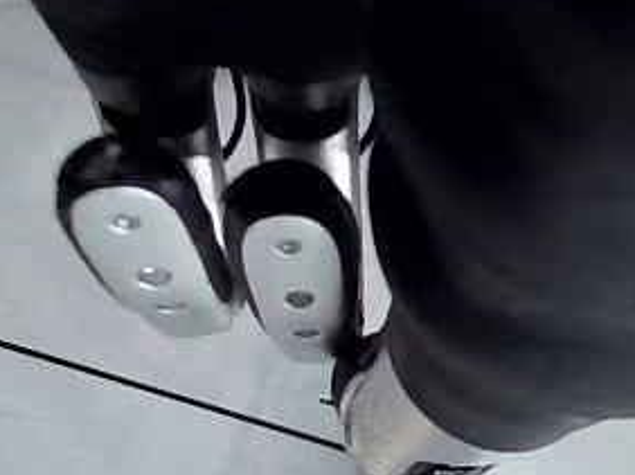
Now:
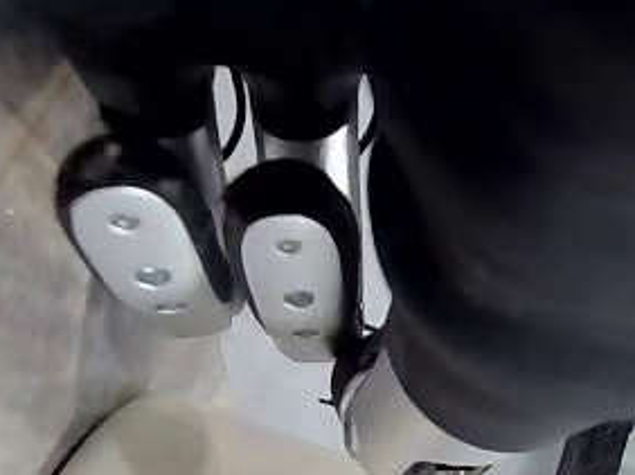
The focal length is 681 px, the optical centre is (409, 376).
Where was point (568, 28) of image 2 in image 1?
on the gripper
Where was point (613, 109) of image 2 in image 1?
on the gripper
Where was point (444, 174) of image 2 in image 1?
on the gripper
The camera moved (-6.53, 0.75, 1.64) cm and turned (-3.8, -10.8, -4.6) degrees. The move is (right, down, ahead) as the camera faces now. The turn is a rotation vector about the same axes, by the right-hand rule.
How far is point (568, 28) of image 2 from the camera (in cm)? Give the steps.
Match in image 1: it moves with the camera, so can't triangulate
Depth ~ 4.7 cm
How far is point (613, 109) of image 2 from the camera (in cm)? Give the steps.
Match in image 1: it moves with the camera, so can't triangulate
Depth ~ 4.9 cm
